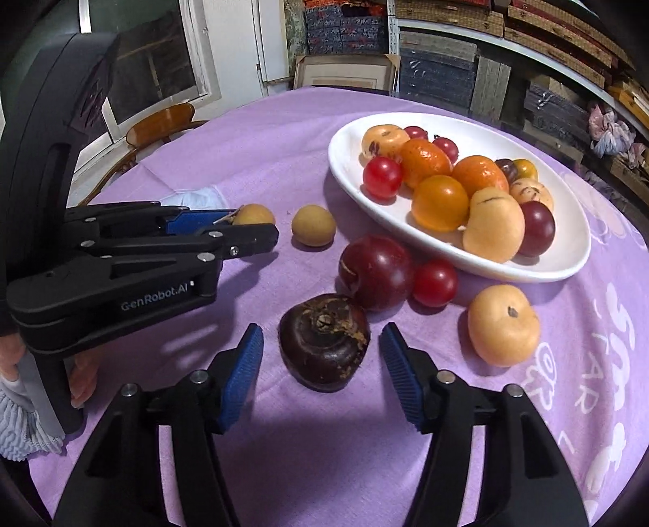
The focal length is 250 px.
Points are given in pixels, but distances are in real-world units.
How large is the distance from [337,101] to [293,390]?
0.52 m

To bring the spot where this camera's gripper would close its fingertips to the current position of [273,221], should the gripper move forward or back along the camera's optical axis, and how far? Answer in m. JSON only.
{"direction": "forward", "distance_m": 0.027}

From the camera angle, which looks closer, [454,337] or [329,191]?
[454,337]

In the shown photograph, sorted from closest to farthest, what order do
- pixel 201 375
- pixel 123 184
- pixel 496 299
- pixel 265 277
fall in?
1. pixel 201 375
2. pixel 496 299
3. pixel 265 277
4. pixel 123 184

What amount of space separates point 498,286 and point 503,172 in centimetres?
11.2

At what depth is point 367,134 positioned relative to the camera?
7.84 inches

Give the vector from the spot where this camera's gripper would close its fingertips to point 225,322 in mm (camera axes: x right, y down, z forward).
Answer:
(-58, -4, 9)

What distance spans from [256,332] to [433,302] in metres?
0.09

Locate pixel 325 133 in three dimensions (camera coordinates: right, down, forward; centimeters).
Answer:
(0.7, -17.1, 28.6)

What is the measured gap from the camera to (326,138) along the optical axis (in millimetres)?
278

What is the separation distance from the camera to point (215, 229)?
11.5 centimetres

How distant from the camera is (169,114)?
0.69 metres

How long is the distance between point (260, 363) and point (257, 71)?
1.57m

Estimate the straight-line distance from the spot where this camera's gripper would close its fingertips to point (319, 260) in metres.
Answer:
0.05

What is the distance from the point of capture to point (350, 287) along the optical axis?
0.411 ft

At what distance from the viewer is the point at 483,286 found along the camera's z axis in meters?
0.14

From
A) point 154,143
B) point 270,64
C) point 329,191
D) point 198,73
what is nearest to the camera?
point 329,191

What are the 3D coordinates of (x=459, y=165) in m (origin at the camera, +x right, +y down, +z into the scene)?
(0.100, -0.074, 0.149)

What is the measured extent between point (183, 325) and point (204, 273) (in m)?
0.08

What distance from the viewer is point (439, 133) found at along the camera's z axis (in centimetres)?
25.0

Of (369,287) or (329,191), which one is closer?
(369,287)

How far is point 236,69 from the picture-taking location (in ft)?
3.26

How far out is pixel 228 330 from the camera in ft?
0.44

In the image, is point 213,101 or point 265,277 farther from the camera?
point 213,101

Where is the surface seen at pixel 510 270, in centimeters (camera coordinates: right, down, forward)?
(9.8, 0.2, 10.1)

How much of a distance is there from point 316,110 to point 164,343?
17.11 inches

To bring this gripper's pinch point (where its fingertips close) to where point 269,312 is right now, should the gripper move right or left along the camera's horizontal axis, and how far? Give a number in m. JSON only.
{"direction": "left", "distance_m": 0.031}
